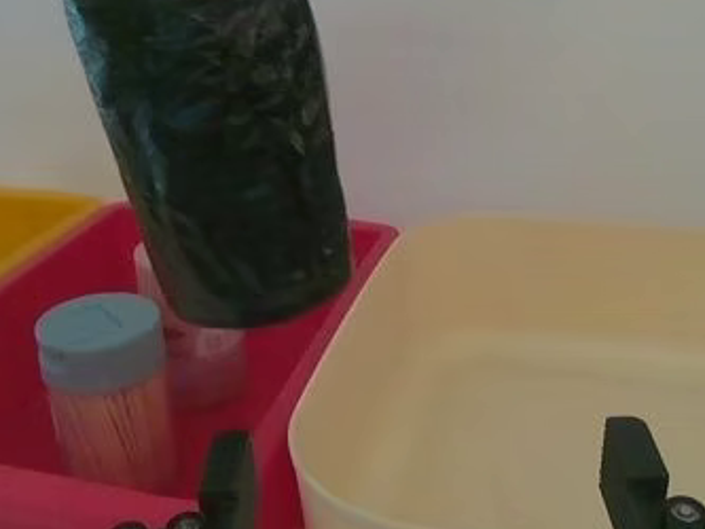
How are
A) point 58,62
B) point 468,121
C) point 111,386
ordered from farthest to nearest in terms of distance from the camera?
point 58,62, point 468,121, point 111,386

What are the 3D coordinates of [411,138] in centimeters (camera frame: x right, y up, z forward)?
(3.7, 7.8, 51.7)

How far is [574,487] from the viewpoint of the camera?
374 mm

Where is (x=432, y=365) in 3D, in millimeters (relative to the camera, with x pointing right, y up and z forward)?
(45, -56, 466)

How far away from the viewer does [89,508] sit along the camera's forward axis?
268 millimetres

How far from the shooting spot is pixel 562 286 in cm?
46.8

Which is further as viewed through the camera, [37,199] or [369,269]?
[37,199]

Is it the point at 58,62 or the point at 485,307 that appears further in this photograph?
the point at 58,62

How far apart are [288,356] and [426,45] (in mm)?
198

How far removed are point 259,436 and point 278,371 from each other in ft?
0.551

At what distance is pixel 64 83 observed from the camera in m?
0.561

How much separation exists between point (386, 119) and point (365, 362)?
0.635 ft

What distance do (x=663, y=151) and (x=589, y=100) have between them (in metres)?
0.053

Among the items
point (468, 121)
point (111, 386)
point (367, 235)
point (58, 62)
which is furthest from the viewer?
point (58, 62)

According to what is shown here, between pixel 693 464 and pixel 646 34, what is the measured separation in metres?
0.235

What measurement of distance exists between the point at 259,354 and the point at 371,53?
0.190m

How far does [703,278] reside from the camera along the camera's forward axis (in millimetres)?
448

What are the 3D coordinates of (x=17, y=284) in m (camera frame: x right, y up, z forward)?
(-0.163, -0.010, 0.416)

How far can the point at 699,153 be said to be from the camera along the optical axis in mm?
478

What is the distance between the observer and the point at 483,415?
1.389 feet

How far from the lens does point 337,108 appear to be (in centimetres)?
52.2

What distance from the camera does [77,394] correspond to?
33.1 centimetres

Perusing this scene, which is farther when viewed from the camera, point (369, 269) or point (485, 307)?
point (485, 307)
